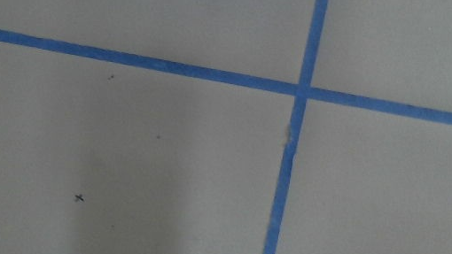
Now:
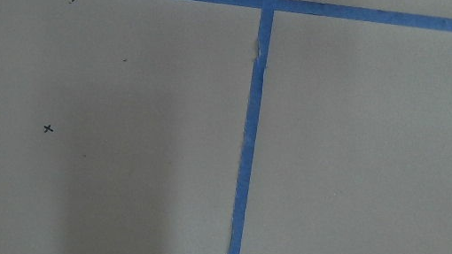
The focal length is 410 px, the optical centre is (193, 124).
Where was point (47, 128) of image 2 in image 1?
[78, 198]
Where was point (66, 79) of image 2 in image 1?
[100, 151]
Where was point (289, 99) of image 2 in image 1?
[316, 185]
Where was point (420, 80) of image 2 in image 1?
[445, 175]
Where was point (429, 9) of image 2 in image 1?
out of view
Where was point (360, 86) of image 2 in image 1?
[386, 177]
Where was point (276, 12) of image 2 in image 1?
[308, 101]
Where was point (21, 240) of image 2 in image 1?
out of view
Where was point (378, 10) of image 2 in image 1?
[408, 104]
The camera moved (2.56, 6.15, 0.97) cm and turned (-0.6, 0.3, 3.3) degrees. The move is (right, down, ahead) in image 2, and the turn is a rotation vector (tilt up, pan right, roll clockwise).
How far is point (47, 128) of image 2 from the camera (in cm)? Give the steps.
Same point in image 1: (78, 198)
Lens distortion: small
Without the rotation = (78, 198) rotated by (0.6, -0.3, -3.3) degrees = (80, 200)
Shift in y = 200 - 128 = 72 px
Pixels from centre = 200 - 124 = 76 px
Depth = (focal length * move down - pixels from centre * move ahead) / shift = (410 * 6.15 - 76 * 0.97) / 72 = (2521.5 - 73.72) / 72 = 2447.78 / 72 = 34.0 cm
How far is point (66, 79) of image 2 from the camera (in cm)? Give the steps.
Same point in image 1: (100, 151)
Lens distortion: small
Without the rotation = (100, 151) rotated by (0.6, -0.3, -3.3) degrees = (99, 152)
Shift in y = 152 - 79 = 73 px
Pixels from centre = 152 - 124 = 28 px
Depth = (focal length * move down - pixels from centre * move ahead) / shift = (410 * 6.15 - 28 * 0.97) / 73 = (2521.5 - 27.16) / 73 = 2494.34 / 73 = 34.2 cm
